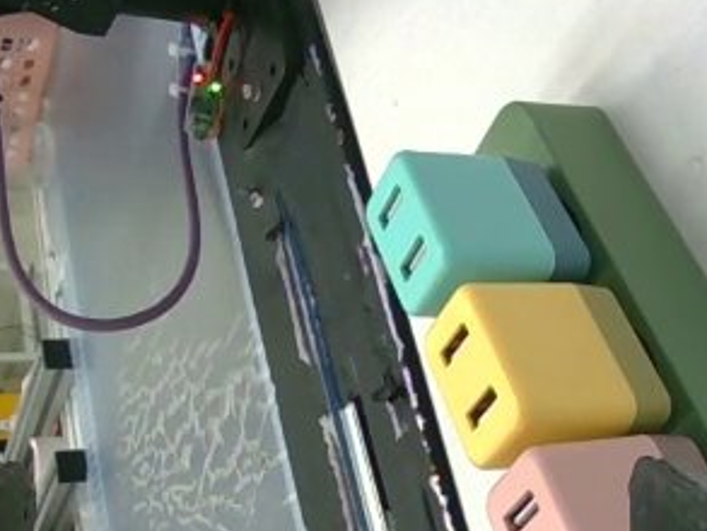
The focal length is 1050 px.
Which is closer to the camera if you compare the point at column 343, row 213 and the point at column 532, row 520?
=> The point at column 532, row 520.
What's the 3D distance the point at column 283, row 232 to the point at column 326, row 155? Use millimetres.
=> 49 millimeters.
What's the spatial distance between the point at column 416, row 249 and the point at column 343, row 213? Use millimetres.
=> 202 millimeters.
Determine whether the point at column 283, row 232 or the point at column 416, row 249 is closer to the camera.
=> The point at column 416, row 249.
